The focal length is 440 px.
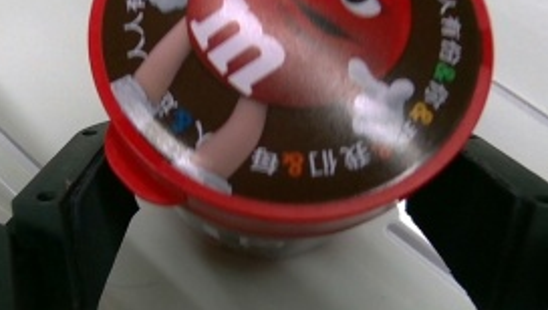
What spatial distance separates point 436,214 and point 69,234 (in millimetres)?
68

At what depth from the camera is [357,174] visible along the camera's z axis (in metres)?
0.08

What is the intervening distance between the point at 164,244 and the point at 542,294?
0.305 feet

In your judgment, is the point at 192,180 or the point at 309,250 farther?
the point at 309,250

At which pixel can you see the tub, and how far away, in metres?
(291,65), 0.067 metres

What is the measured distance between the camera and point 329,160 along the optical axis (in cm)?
7.6

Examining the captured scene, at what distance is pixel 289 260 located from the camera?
0.13 meters

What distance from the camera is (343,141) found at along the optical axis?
0.254 ft

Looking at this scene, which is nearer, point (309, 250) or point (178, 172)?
point (178, 172)

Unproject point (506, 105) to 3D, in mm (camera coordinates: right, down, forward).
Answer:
(77, -17, 153)

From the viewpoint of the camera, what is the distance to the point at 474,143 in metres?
0.09

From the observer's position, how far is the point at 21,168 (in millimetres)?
131

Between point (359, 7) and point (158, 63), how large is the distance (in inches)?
1.27

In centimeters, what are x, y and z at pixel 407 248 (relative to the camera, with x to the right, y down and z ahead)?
(4.0, 2.8, 13.6)

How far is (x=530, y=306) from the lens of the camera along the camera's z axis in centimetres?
7.6

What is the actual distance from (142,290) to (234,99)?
84mm

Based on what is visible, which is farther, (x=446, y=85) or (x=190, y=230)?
(x=190, y=230)

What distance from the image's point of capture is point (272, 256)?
0.430 feet
